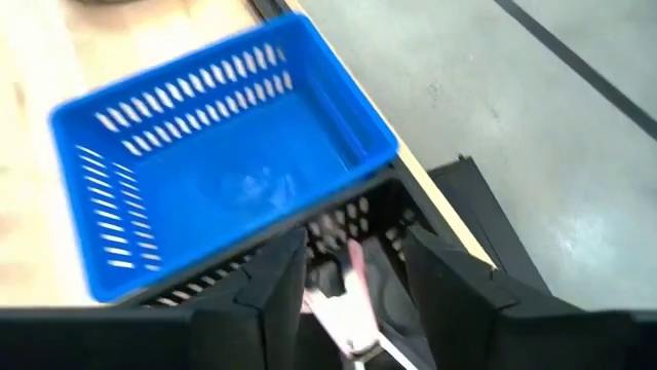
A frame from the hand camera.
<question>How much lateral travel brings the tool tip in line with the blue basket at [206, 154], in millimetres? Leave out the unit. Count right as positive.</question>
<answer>-92</answer>
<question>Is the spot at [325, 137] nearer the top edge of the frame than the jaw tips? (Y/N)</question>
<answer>Y</answer>
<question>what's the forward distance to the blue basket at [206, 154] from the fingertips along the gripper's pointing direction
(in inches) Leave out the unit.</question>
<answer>4.8</answer>
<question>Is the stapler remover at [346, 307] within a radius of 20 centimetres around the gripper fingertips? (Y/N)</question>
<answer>Y</answer>
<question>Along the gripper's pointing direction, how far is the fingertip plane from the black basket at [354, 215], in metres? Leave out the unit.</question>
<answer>0.059</answer>
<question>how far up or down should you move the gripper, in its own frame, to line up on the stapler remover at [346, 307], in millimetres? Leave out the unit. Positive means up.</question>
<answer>-68</answer>
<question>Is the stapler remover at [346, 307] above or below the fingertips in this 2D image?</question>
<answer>below</answer>
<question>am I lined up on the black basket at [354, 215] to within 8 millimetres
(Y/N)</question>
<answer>N</answer>
